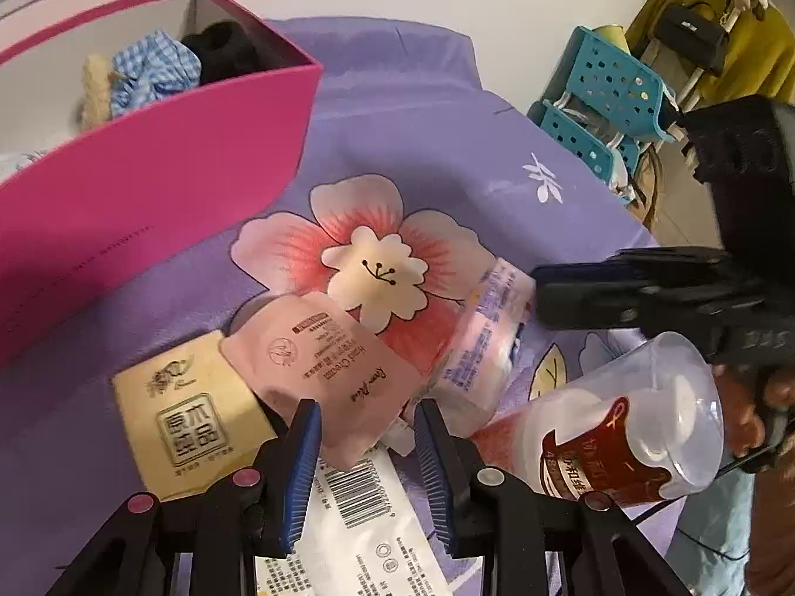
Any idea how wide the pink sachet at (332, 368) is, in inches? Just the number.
2.9
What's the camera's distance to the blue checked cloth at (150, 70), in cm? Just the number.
11.3
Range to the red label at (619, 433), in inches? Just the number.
2.6
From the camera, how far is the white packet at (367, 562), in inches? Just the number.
4.7
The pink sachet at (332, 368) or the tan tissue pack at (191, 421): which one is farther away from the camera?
pink sachet
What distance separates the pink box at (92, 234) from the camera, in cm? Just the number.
11.8
